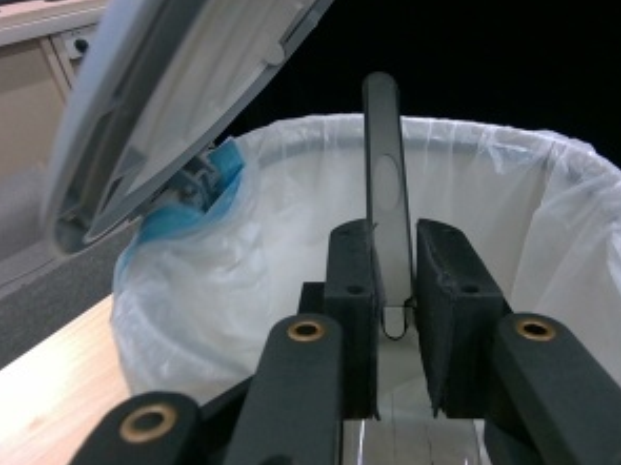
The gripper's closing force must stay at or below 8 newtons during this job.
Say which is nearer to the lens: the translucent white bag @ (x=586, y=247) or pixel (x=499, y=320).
The nearer to the camera, of the translucent white bag @ (x=586, y=247) and pixel (x=499, y=320), is pixel (x=499, y=320).

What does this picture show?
A black gripper holds a slim grey object upright over an open, plastic-lined bin.

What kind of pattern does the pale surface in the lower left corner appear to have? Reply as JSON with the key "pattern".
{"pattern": "wood grain"}

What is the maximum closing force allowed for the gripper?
The maximum allowed closing force is 8 newtons.

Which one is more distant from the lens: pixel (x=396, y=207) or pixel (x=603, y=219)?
Between pixel (x=603, y=219) and pixel (x=396, y=207), the one that lies farther from the camera is pixel (x=603, y=219).

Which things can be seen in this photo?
A black two-fingered gripper, a slim grey object, a bin with a plastic liner, a raised grey lid, something blue near the hinge and a light wooden surface are in view.

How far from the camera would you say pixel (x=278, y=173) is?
Measured from the camera, pixel (x=278, y=173) is 0.278 m away.

